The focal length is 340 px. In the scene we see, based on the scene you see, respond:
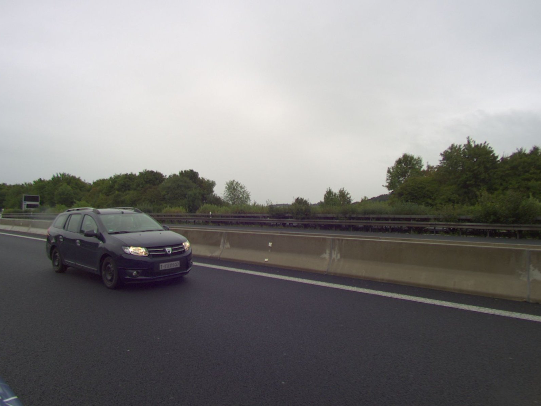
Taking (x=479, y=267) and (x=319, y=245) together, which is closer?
(x=479, y=267)

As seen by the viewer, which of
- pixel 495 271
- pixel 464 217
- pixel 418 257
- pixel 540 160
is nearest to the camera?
pixel 495 271

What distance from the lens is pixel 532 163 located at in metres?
39.9

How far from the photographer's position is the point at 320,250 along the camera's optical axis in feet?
26.2

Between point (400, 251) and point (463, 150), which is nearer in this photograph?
point (400, 251)

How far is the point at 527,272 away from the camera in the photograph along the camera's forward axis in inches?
225

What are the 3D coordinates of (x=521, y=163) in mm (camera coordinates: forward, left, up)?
(40156, -28484, 4311)

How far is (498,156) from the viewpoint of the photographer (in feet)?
136

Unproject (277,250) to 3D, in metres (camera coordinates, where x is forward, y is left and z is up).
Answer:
(8.72, -0.17, -1.19)

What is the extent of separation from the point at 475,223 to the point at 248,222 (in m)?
16.9

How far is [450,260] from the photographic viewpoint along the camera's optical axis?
20.9 feet

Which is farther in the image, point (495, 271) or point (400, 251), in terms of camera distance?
point (400, 251)

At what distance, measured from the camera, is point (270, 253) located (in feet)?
29.0

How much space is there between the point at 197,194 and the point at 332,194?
34914 millimetres

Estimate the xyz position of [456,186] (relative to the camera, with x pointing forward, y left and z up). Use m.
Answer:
(43.35, -22.95, 2.02)

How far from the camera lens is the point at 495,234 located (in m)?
19.7

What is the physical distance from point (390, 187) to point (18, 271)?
2119 inches

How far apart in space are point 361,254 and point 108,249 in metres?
5.30

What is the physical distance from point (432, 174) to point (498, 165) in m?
8.14

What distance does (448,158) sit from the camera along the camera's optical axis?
44.3 meters

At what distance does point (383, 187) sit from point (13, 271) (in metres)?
53.9

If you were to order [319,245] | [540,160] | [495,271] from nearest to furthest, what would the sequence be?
[495,271]
[319,245]
[540,160]

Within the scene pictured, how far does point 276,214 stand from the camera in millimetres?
27916
